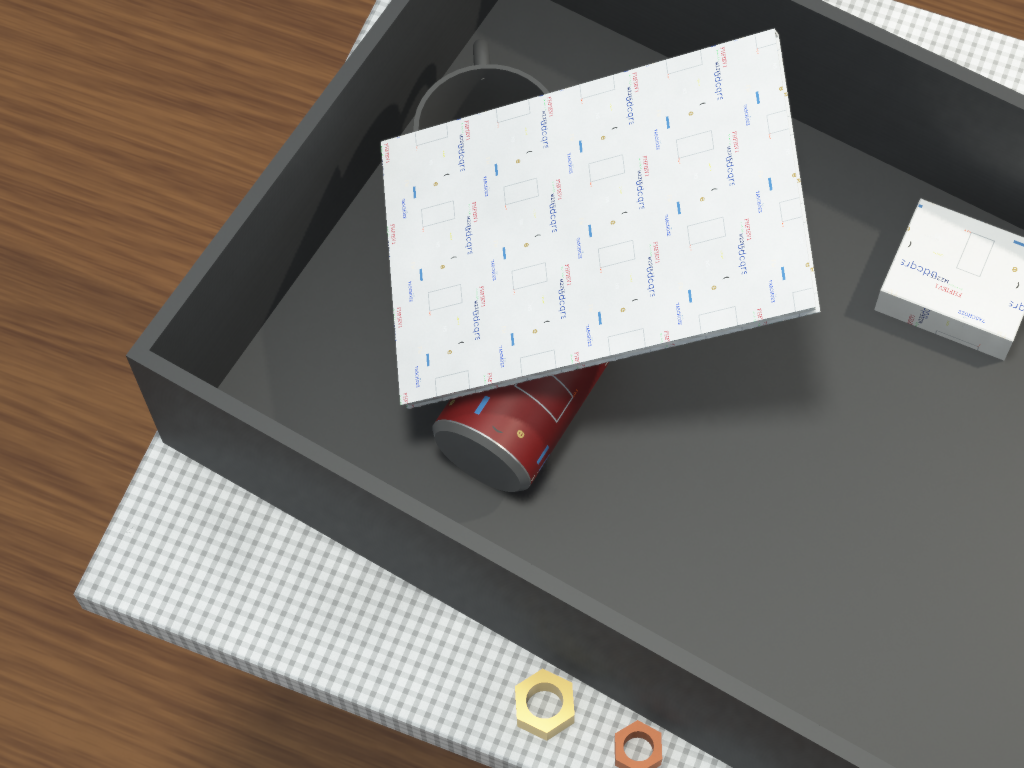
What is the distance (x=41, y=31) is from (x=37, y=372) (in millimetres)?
416

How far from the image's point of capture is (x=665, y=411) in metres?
1.24

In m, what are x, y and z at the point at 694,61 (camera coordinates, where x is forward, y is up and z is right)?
(1.159, 0.180, 0.102)

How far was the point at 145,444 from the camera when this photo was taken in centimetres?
206.5

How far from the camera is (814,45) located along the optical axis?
1250mm

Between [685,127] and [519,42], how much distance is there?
239 mm

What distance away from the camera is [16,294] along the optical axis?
2139 mm

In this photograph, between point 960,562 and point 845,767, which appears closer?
point 845,767

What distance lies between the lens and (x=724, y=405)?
1.24 m

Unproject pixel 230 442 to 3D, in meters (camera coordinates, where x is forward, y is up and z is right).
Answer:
(1.162, -0.033, -0.158)

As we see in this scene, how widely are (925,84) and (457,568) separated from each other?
40.1cm

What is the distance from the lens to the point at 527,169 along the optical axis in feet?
3.88

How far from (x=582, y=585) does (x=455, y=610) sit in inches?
2.94

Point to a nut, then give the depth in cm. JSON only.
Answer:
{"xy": [642, 733], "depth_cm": 115.1}

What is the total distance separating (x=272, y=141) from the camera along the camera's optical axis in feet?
7.26

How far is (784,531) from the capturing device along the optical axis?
120.8 centimetres

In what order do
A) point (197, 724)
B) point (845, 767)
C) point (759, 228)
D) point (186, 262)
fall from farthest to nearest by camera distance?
point (186, 262)
point (197, 724)
point (759, 228)
point (845, 767)

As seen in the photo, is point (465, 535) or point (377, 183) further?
point (377, 183)
